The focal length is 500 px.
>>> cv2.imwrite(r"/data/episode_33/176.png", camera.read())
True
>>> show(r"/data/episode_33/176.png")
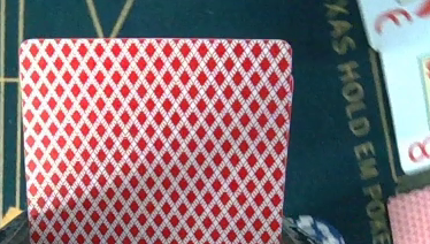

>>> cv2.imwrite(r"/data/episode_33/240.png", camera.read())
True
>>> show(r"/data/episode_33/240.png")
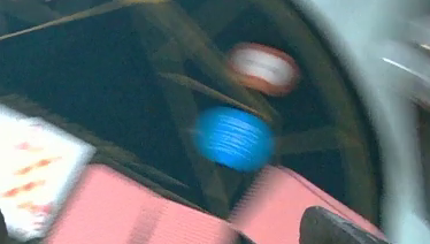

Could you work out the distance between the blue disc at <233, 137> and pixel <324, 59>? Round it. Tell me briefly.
5 inches

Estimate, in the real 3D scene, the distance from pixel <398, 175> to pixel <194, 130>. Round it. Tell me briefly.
It's about 7 inches.

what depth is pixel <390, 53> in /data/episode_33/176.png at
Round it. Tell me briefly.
The depth is 8 inches.

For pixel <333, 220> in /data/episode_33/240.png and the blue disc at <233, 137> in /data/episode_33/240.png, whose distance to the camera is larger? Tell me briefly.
Looks like the blue disc at <233, 137> in /data/episode_33/240.png.

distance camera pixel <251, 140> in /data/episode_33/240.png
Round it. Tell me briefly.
That's 17 inches.

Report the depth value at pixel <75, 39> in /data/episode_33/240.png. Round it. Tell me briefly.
Estimated at 18 inches.

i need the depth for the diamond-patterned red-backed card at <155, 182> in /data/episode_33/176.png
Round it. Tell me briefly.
5 inches from the camera.

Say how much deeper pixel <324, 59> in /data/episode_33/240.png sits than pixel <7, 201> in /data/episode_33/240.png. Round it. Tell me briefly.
by 3 inches

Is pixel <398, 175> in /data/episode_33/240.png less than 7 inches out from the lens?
No

